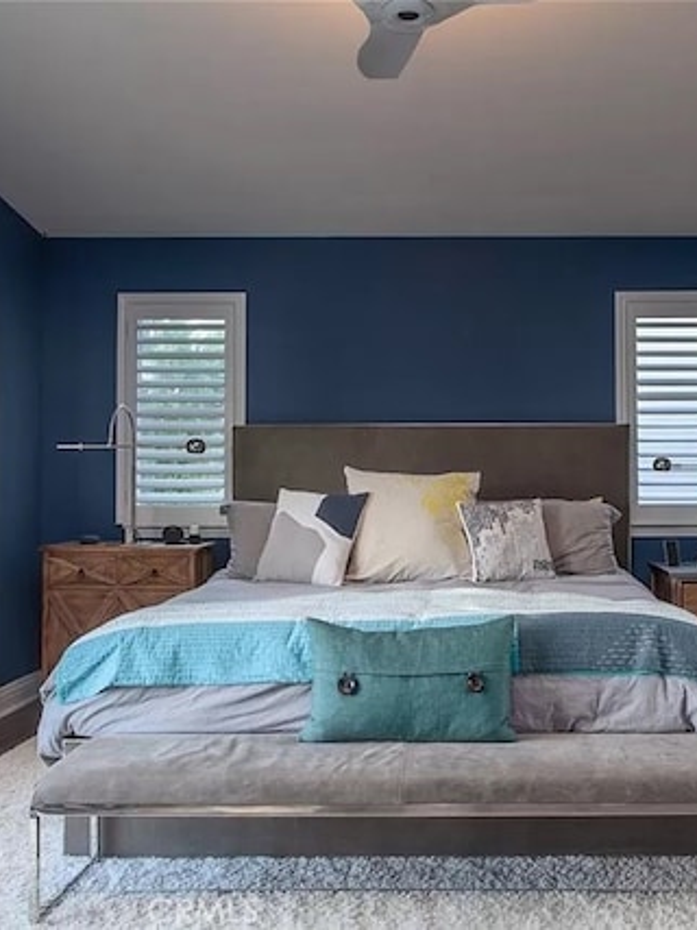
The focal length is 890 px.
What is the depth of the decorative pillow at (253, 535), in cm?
427.3
